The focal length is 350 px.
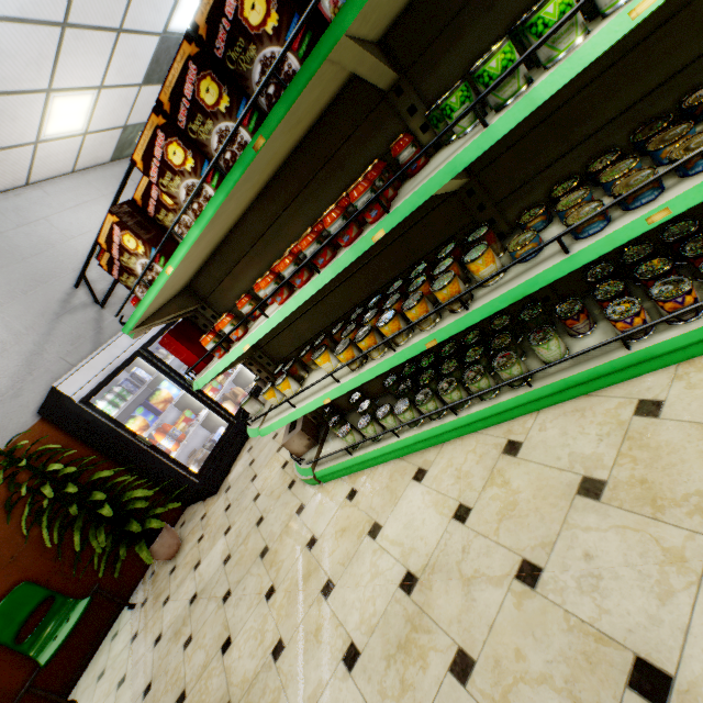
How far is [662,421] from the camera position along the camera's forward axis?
1.47m

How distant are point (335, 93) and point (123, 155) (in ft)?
24.8

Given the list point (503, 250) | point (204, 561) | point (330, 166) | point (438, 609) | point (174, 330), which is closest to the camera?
point (438, 609)

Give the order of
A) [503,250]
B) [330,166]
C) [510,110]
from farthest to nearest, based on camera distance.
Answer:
[330,166] > [503,250] > [510,110]

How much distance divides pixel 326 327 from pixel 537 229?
5.05ft

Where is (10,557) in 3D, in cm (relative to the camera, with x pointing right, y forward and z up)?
(-367, 378, -222)

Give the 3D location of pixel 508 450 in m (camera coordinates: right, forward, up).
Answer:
(0.85, 1.91, -0.54)

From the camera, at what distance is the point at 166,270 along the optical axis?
1936 mm

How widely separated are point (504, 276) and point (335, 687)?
6.98 ft

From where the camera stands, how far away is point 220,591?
2.98m

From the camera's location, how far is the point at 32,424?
14.4 feet

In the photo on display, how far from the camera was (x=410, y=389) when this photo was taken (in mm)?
2457

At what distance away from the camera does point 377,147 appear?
1875 millimetres

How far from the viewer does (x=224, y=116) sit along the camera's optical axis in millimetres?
1453

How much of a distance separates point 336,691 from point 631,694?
4.10ft

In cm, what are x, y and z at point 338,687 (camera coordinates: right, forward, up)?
(-6, 167, -160)

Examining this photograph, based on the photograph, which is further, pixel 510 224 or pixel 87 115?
pixel 87 115

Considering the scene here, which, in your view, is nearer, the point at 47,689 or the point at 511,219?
the point at 511,219

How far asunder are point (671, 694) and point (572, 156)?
6.69 ft

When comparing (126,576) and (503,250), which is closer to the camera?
(503,250)

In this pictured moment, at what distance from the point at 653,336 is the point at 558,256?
61 cm

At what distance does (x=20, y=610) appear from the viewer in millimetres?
3627

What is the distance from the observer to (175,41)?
577 cm
